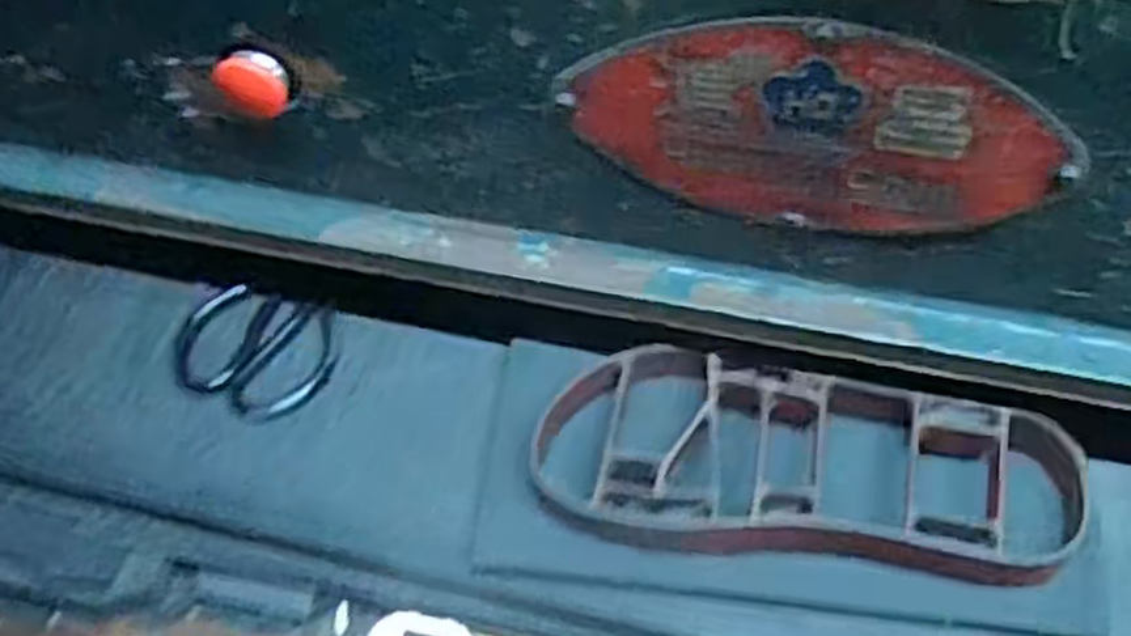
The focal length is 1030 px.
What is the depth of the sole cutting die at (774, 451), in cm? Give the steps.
Endpoints: (533, 430), (1087, 508)
Real span ≈ 31.3 cm
Span in pixels = √((1087 − 533)² + (508 − 430)²) = 559 px
Distance = focal length × real span / span in pixels = 1030 × 31.3 / 559 = 57.7 cm
